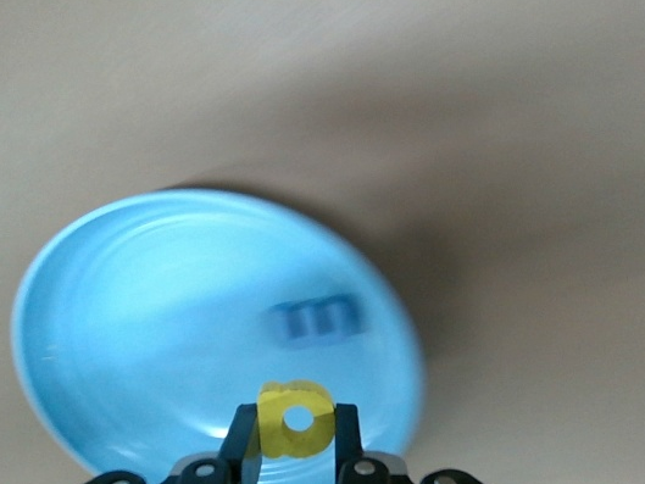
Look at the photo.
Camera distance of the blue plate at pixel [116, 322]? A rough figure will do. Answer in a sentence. It's 245 millimeters away.
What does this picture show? A black gripper holds a small yellow piece with a round hole over a blue plate that has a small blue object on it, on a plain beige-grey surface.
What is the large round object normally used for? Serving or holding food
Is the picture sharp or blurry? Somewhat blurry
